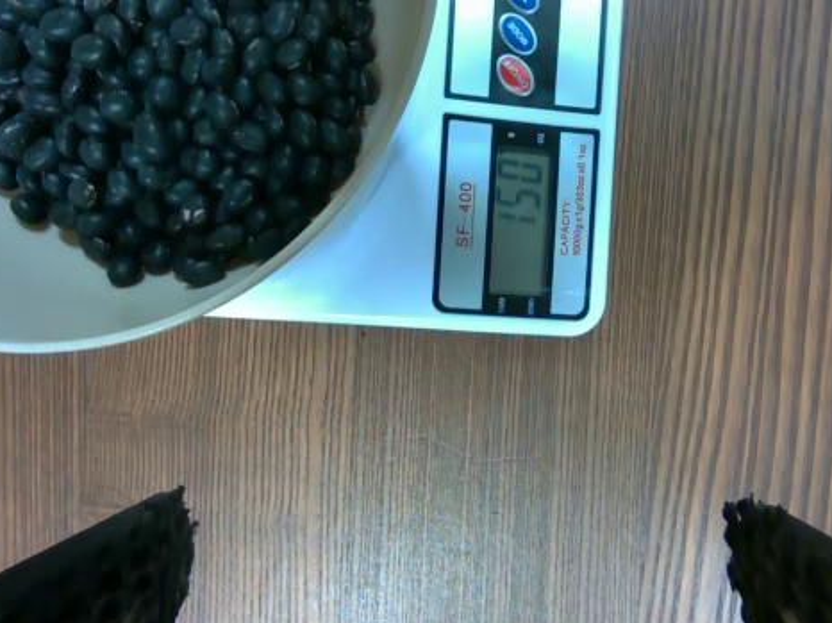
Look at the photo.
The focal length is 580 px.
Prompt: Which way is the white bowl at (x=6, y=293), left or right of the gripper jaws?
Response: left

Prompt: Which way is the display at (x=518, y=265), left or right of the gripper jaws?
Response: right

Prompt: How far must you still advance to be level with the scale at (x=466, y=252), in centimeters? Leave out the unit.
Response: 11.9

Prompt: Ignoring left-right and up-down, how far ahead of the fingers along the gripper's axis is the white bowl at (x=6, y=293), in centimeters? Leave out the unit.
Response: 6.2

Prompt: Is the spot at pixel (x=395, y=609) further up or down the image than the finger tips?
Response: down

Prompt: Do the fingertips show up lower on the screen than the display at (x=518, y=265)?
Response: yes

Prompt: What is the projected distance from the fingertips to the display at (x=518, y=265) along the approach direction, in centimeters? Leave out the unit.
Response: 11.9

